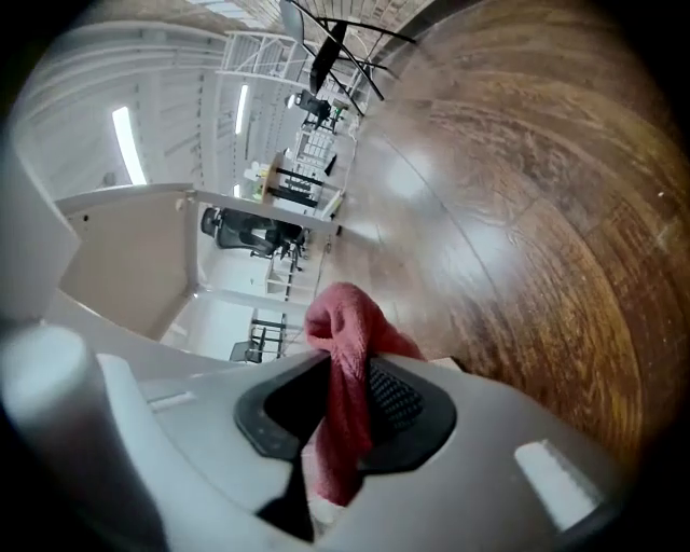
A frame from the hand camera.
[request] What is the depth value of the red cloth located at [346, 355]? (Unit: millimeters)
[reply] 96
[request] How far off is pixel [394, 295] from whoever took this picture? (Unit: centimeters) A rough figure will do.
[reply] 30
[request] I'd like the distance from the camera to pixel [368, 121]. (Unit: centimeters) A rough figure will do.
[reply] 75
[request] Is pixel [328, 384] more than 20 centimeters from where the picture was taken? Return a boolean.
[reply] False
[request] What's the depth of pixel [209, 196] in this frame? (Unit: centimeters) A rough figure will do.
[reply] 55
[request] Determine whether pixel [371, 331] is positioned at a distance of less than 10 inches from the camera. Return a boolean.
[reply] True
